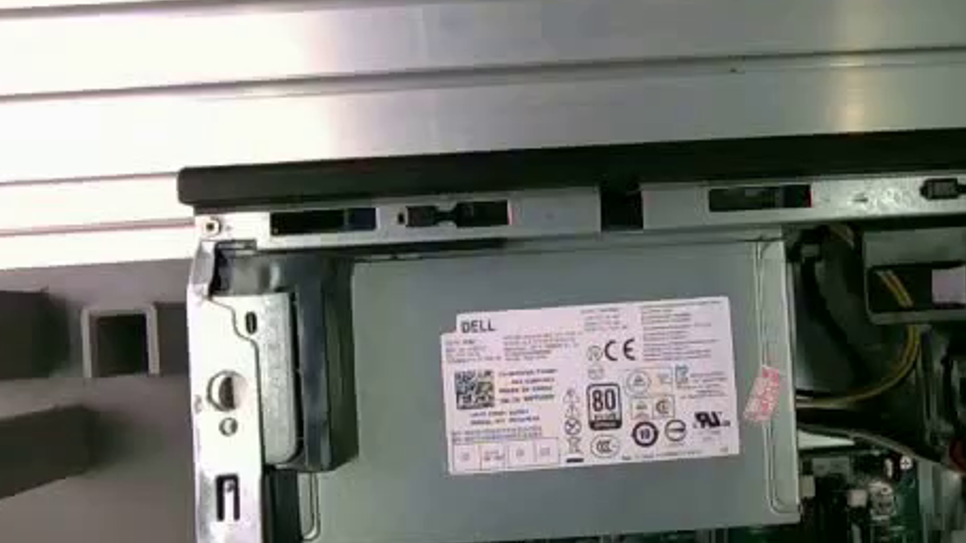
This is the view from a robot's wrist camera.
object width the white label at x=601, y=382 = 4.3 centimetres.
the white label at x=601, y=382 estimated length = 7.7 centimetres.
